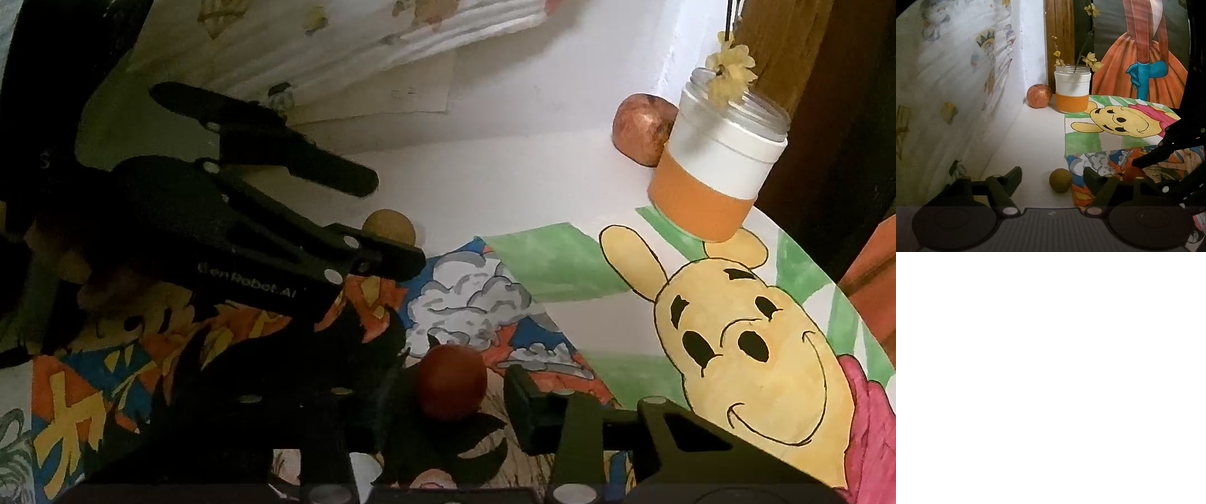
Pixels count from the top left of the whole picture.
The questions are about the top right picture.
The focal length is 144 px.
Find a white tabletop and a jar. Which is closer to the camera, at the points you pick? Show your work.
White tabletop: at (1035, 139), depth ≈ 24.4 cm
Jar: at (1072, 89), depth ≈ 28.9 cm
Comparison: 24.4 < 28.9
Closer to the camera: white tabletop
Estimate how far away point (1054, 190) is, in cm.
15.7
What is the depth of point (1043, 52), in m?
0.344
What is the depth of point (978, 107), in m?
0.125
